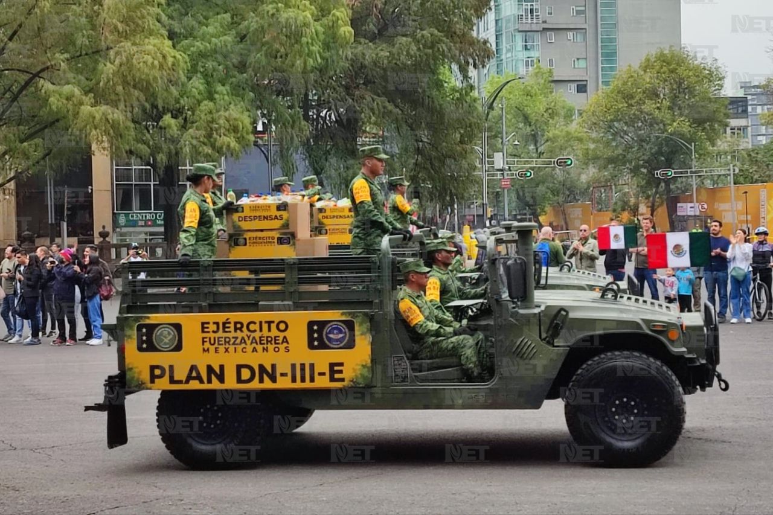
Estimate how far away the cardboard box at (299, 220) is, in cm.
1112.5
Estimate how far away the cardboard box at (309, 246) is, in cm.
1116.4
